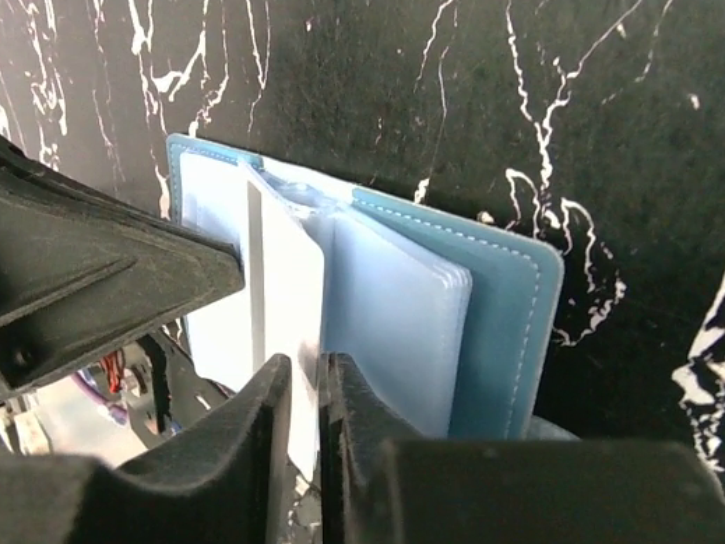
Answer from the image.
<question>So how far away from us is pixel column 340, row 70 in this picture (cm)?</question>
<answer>14</answer>
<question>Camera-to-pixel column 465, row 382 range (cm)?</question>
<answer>12</answer>
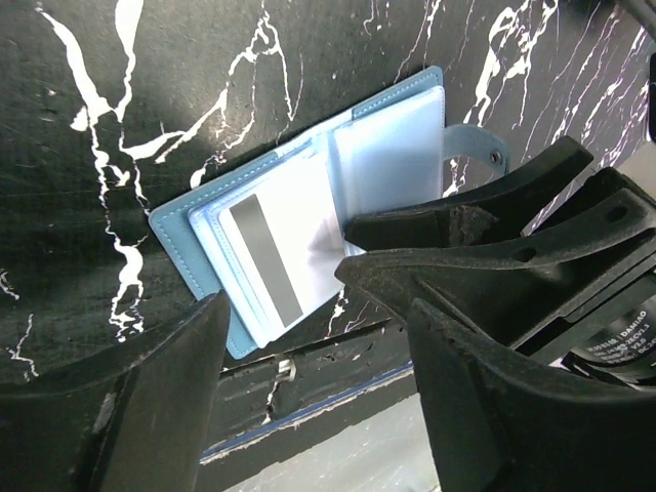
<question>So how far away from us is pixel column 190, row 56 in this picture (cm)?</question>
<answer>13</answer>
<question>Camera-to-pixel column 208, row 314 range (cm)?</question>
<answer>12</answer>
